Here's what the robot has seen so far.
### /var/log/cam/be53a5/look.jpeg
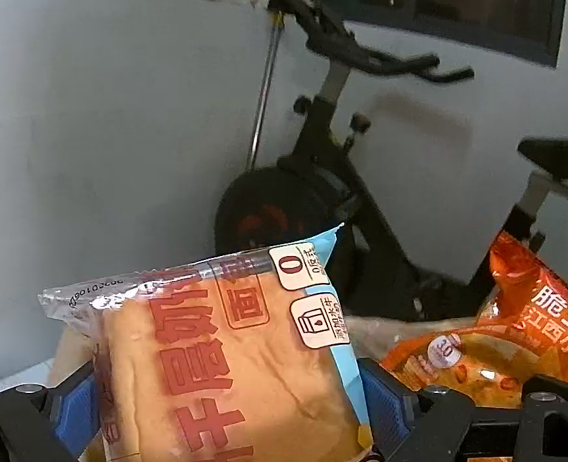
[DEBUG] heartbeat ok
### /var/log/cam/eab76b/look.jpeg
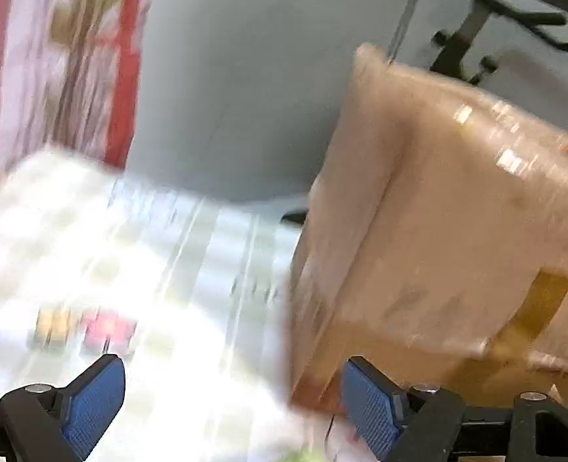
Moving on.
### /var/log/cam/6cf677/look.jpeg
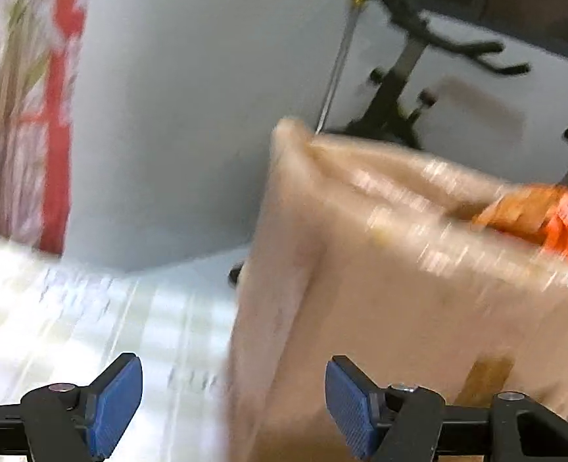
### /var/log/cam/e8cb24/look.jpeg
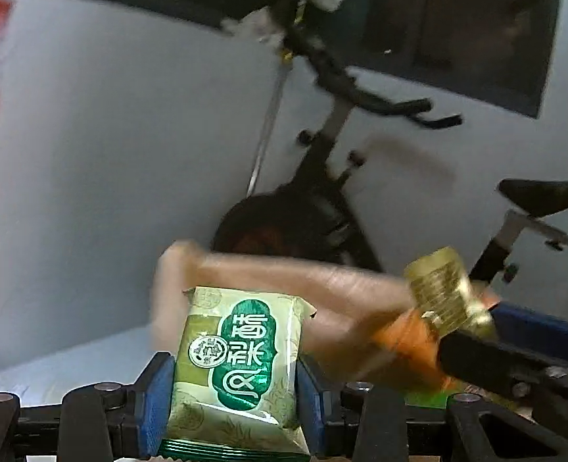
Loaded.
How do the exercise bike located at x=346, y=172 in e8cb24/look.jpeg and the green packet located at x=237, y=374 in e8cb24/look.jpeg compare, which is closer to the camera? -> The green packet
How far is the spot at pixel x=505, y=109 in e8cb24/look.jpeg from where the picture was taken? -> Roughly 131.1 centimeters
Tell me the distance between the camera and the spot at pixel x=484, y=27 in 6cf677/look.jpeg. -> Roughly 141.0 centimeters
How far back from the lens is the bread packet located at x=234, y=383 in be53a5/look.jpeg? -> Roughly 11.4 centimeters
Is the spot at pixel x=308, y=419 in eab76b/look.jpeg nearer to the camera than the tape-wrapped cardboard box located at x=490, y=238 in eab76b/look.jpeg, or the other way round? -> The tape-wrapped cardboard box located at x=490, y=238 in eab76b/look.jpeg
